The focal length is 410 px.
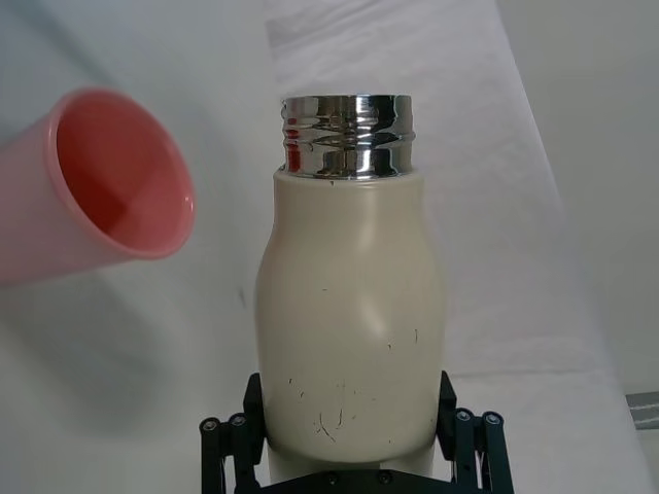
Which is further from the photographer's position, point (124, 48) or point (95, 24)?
point (124, 48)

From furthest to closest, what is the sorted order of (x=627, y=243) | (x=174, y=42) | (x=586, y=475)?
(x=627, y=243), (x=586, y=475), (x=174, y=42)

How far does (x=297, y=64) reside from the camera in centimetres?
62.8

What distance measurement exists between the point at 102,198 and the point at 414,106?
45.8 centimetres

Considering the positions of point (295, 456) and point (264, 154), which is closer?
point (295, 456)

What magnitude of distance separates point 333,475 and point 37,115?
235mm

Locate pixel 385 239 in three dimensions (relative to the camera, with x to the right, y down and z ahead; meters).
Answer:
(0.016, -0.004, 0.122)

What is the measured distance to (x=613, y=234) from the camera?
669mm

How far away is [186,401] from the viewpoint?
0.26 meters

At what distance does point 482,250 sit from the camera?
0.50 meters

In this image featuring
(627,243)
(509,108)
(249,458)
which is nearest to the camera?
(249,458)

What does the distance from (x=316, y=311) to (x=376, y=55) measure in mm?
555

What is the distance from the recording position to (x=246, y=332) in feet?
1.14

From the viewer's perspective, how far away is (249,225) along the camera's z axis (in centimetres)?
39.8

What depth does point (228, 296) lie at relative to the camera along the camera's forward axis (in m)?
0.34

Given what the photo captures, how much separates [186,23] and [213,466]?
0.40 metres

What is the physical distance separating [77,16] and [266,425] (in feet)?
0.94

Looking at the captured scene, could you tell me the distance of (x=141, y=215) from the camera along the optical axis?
188 mm

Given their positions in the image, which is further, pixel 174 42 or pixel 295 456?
pixel 174 42

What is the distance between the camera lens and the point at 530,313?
18.56 inches

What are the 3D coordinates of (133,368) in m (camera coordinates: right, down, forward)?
(-0.115, 0.067, 0.233)

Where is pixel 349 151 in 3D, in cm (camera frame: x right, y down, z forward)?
(0.5, -3.0, 11.8)

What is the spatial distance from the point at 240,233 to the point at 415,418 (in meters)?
0.27
